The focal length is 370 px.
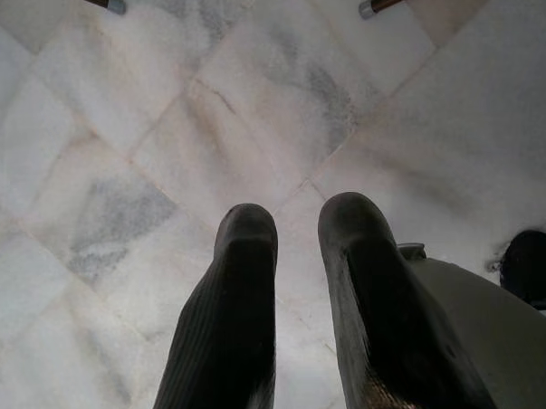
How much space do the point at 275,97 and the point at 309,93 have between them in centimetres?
5.8

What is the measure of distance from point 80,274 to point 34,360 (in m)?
0.218

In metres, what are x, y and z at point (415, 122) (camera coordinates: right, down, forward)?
(0.237, -0.137, 0.616)

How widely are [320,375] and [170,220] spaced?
0.394 m

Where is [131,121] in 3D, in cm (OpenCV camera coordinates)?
(-26.3, -15.4, 68.8)

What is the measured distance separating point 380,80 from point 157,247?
1.641 feet

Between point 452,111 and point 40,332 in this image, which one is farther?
point 40,332

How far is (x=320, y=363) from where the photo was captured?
669 mm

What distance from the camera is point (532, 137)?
594 mm

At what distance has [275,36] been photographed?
63.9cm

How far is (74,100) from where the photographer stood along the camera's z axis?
0.703 m

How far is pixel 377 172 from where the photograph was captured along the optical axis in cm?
63.1

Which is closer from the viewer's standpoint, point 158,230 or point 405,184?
point 405,184

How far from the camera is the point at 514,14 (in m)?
0.586

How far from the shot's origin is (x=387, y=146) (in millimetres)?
625

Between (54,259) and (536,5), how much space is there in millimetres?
965

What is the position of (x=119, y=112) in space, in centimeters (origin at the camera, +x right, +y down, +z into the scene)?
(-28.8, -17.2, 69.1)

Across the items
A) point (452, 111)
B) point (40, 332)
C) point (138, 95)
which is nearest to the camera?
point (452, 111)

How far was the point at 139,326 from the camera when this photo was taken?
0.721m

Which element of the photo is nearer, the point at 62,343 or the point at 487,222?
the point at 487,222

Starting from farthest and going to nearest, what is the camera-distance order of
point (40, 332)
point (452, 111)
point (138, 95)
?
1. point (40, 332)
2. point (138, 95)
3. point (452, 111)

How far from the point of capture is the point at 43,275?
2.449 ft

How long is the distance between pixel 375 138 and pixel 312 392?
46.7 cm
